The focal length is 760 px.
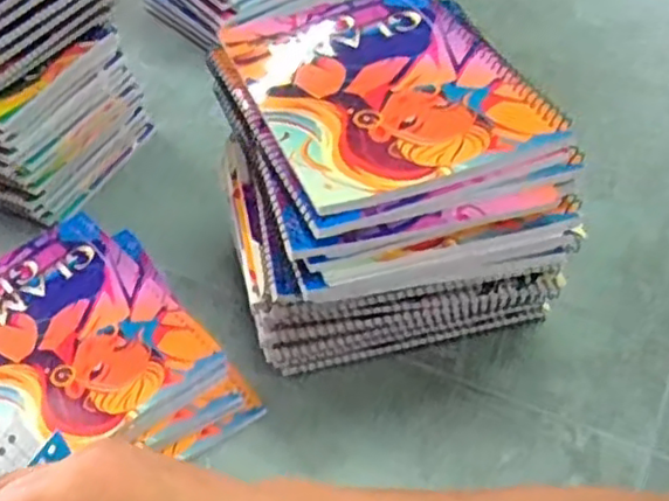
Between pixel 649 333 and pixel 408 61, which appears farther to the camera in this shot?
pixel 649 333

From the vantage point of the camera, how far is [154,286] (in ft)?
1.802

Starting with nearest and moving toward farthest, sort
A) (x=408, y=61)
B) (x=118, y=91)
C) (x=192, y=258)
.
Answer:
(x=408, y=61), (x=192, y=258), (x=118, y=91)

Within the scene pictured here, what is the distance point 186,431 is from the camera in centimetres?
48.8

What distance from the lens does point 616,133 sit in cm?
78.3

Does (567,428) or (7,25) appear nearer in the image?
(567,428)

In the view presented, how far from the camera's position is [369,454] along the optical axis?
0.495 metres

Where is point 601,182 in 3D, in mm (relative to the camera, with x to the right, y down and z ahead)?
(243, -61, 723)

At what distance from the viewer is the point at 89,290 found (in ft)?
1.793

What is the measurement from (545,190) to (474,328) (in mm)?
161

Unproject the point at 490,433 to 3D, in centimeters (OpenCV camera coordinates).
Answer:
(10.1, 12.0, 50.4)

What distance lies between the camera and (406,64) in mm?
478

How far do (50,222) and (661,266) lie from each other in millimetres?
508

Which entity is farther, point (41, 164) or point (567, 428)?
point (41, 164)

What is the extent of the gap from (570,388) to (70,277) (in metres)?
0.369

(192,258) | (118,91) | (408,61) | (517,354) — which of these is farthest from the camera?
(118,91)

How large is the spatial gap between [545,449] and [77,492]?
34.9 centimetres

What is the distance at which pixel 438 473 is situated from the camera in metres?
0.491

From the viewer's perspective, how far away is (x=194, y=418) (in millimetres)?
492

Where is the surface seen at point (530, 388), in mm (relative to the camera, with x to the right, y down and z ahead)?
(133, 95, 533)

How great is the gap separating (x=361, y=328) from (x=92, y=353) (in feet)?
0.604

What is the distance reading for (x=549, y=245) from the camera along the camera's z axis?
0.441 meters

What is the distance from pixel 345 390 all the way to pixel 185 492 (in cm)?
28.3
